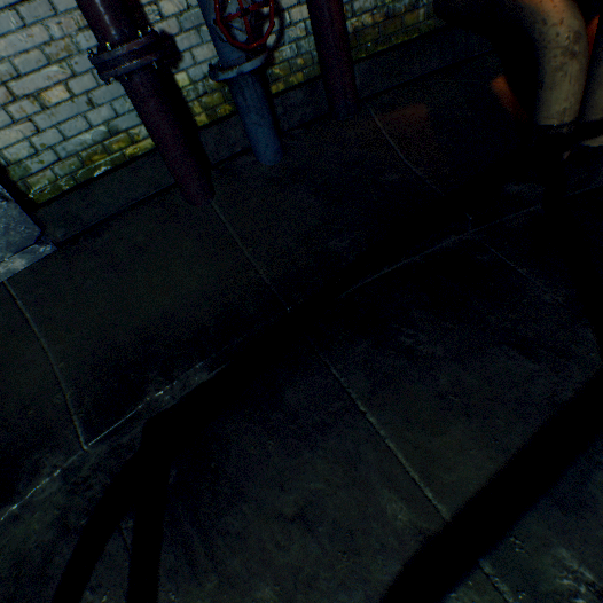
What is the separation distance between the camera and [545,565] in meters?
1.05

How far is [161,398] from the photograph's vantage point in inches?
69.3

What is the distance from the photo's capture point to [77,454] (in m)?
1.63

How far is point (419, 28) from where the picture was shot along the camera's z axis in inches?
104

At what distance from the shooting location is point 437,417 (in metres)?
1.41

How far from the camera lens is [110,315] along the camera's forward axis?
215cm

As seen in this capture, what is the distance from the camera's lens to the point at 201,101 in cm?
249

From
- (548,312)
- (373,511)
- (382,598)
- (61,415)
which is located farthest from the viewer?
(61,415)

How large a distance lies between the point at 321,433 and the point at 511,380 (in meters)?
0.77

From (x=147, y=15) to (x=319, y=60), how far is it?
42.4 inches

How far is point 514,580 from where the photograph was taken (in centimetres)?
105

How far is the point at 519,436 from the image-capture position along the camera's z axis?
1.29 meters

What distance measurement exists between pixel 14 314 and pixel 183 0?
214 cm

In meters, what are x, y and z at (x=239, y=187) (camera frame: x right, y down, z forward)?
(-0.44, -0.80, 2.53)

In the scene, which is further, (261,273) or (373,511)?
(261,273)

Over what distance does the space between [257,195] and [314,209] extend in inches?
16.8

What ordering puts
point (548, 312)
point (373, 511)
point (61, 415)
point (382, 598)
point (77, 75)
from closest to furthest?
point (382, 598) < point (373, 511) < point (548, 312) < point (61, 415) < point (77, 75)

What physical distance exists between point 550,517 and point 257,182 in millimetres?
2298

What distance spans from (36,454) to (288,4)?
2947mm

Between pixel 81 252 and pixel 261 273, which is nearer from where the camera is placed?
pixel 261 273

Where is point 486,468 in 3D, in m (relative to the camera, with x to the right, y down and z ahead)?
(0.62, 0.56, 1.25)

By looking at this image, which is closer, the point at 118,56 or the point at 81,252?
the point at 118,56

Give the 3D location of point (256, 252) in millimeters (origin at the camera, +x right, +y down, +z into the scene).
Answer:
(-280, -303, 2247)
